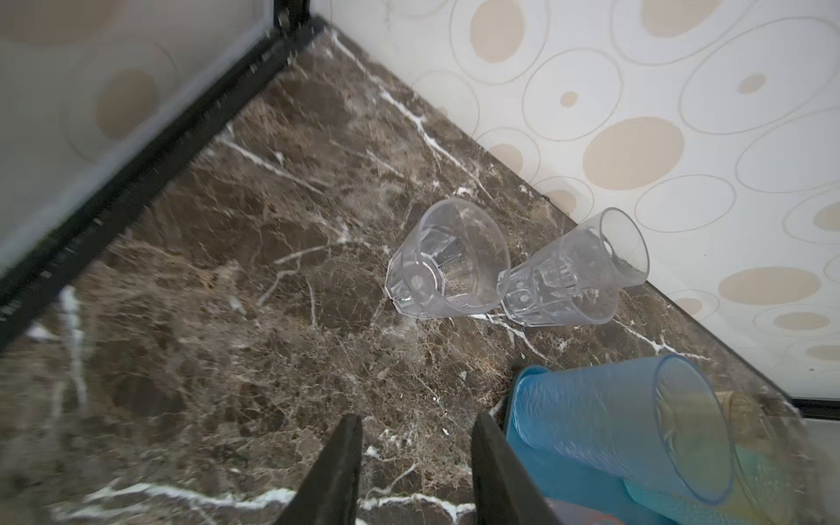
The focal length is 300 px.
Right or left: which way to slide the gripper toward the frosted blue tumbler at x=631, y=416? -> right
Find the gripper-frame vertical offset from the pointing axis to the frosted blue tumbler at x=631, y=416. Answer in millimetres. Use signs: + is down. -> 80
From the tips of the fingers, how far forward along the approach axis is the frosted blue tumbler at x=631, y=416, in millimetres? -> 65
